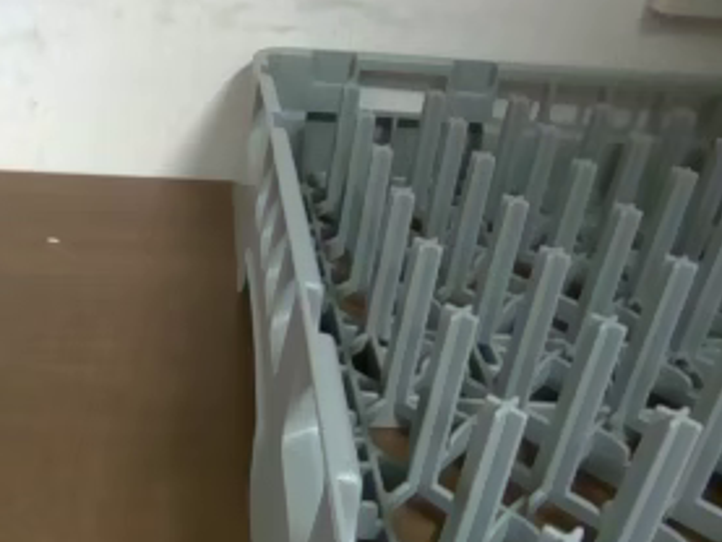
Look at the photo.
depth reading for pixel x=678, y=42: 64.4 centimetres
pixel x=126, y=27 distance from lens: 55.1 centimetres
farther from viewpoint pixel x=598, y=386 vs pixel x=22, y=155: pixel x=22, y=155
